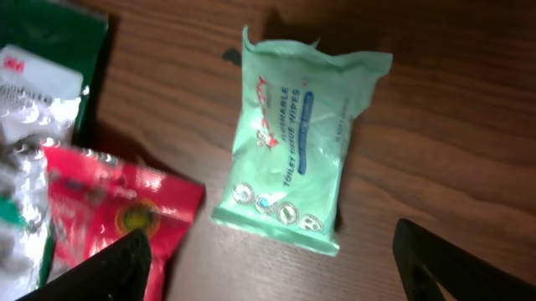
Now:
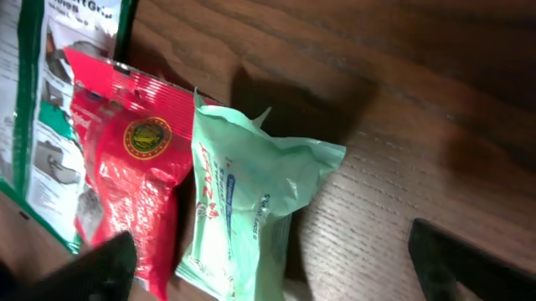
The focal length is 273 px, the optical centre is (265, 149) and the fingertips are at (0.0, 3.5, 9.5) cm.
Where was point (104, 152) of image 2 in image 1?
[95, 237]
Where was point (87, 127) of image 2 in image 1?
[73, 216]
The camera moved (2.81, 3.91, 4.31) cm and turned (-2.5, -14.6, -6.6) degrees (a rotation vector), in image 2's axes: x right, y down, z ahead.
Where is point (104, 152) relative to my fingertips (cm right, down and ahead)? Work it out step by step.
Match in image 1: (95, 237)
Lens distortion: small
Corrected for the turn = (95, 237) rotated by (2.5, 14.6, 6.6) degrees = (174, 201)
Disparity in x = 174 - 104 = 70 px
Pixels from centre = 174 - 265 = -91 px
Depth = (focal length * move right - pixels from centre * move ahead) / disparity = (273 * 2.81 - (-91) * 4.31) / 70 = (767.13 - (-392.21)) / 70 = 1159.34 / 70 = 16.6 cm
Right of the camera = (x - centre x) * depth / focal length = (104 - 265) * 16.6 / 273 = -9.8 cm
Down from the camera = (y - centre y) * depth / focal length = (152 - 149) * 16.6 / 273 = 0.2 cm
From the fingertips = (right, down, depth) - fingertips = (-9.8, 0.2, 16.6) - (0.0, 3.5, 9.5) = (-9.8, -3.3, 7.1) cm
Between the fingers? no
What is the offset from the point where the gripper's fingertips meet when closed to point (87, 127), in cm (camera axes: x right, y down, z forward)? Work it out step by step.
Match in image 1: (73, 216)
Lens distortion: small
Corrected for the turn = (73, 216) rotated by (2.5, 14.6, 6.6) degrees = (159, 180)
Disparity in x = 159 - 87 = 72 px
Pixels from centre = 159 - 265 = -106 px
Depth = (focal length * move right - pixels from centre * move ahead) / disparity = (273 * 2.81 - (-106) * 4.31) / 72 = (767.13 - (-456.86)) / 72 = 1223.99 / 72 = 17.0 cm
Right of the camera ≈ -11.3 cm
Down from the camera ≈ -1.4 cm
From the fingertips = (right, down, depth) - fingertips = (-11.3, -1.4, 17.0) - (0.0, 3.5, 9.5) = (-11.3, -4.9, 7.5) cm
Between the fingers? no
